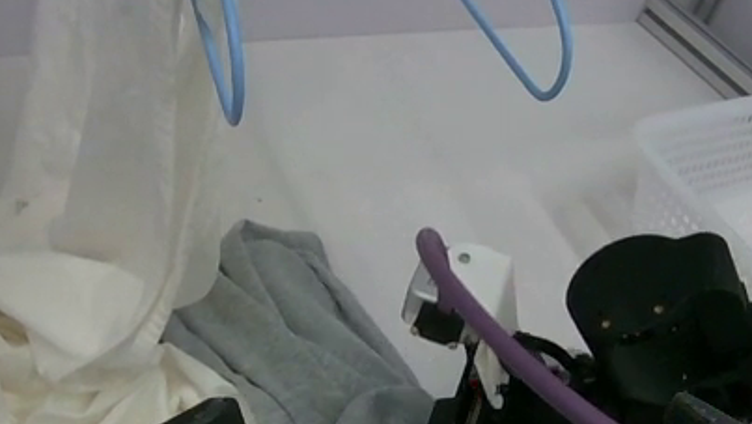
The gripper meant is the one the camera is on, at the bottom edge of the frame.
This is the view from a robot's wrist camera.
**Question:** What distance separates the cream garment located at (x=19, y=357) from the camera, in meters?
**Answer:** 0.372

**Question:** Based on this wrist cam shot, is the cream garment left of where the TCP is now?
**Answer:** yes

